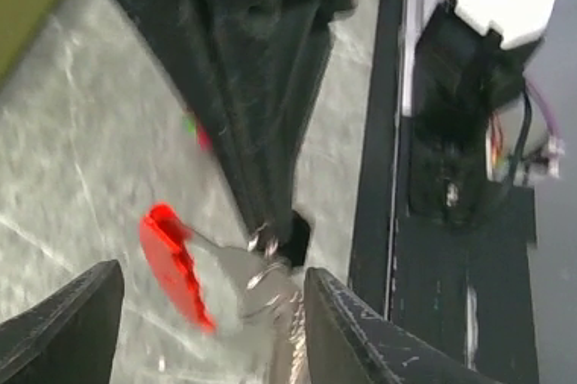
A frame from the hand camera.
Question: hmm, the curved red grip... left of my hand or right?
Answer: left

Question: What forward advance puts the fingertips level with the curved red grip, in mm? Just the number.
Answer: 62

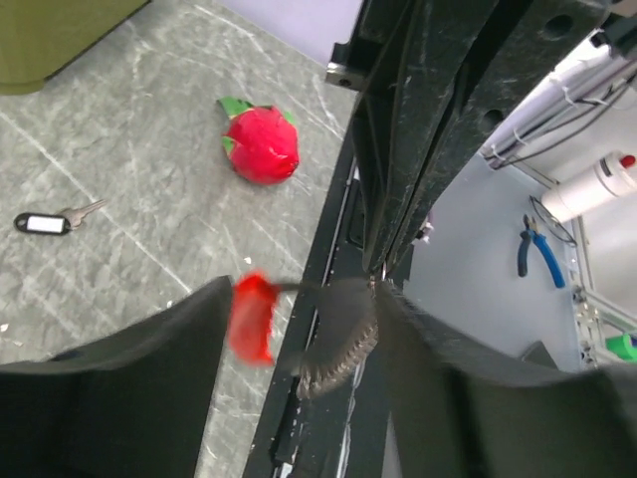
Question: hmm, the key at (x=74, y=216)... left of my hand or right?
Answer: left

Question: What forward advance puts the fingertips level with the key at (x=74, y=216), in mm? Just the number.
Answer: 196

